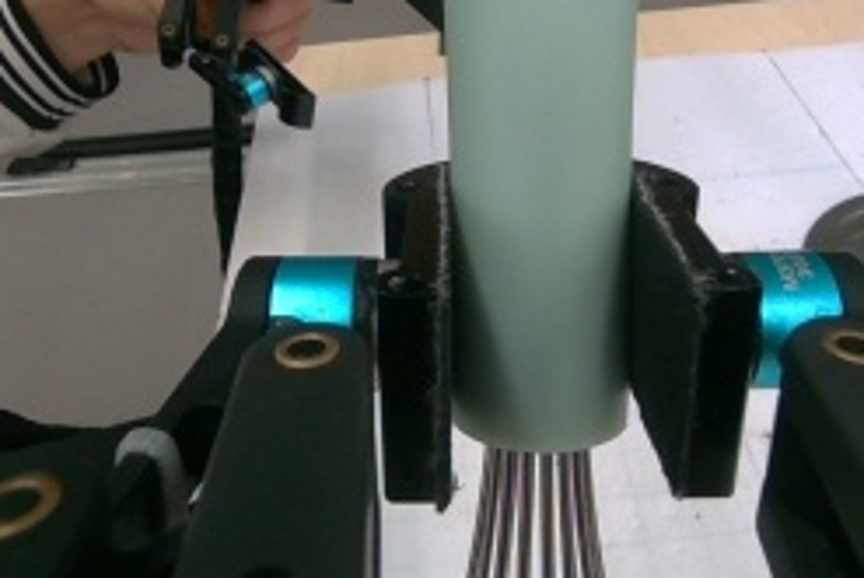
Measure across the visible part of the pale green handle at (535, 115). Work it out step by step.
Real span ≈ 2.2 cm
Edges: (452, 115), (631, 115)
Span in the image = 631 - 452 = 179 px
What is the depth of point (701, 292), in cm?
7.7
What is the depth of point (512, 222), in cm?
9.4
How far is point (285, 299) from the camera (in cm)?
8.5
